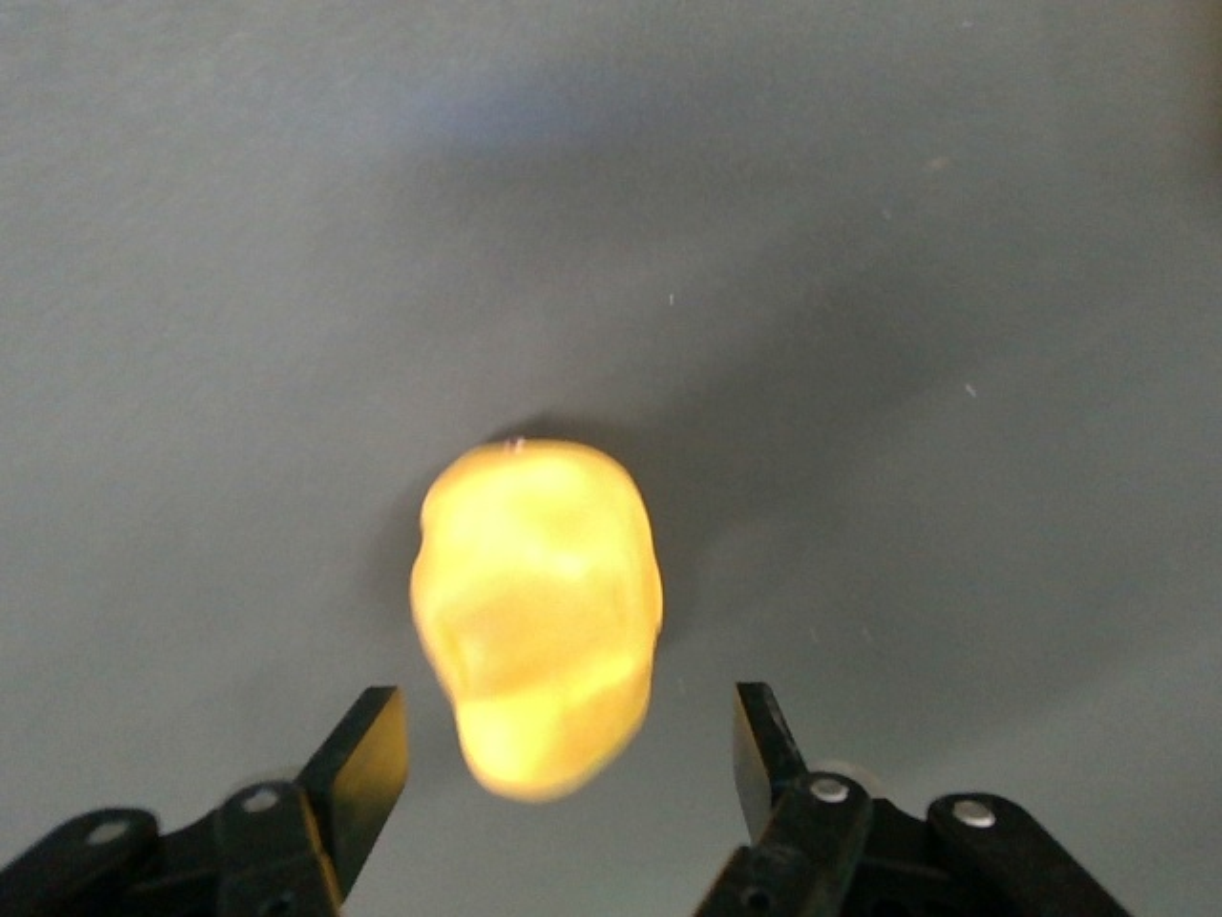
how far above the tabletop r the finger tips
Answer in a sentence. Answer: The drop is 61 mm.
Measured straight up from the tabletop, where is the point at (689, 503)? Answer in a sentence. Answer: It's 0 mm up.
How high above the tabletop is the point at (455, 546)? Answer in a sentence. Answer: Its height is 33 mm.
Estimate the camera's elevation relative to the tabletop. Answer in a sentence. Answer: The camera is at 178 mm.
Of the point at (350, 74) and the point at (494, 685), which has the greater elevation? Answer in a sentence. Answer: It's the point at (494, 685).
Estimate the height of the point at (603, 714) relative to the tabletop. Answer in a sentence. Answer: It's 47 mm up.
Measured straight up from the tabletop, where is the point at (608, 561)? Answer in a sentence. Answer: It's 38 mm up.
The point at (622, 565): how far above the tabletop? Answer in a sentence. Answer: Its height is 37 mm.
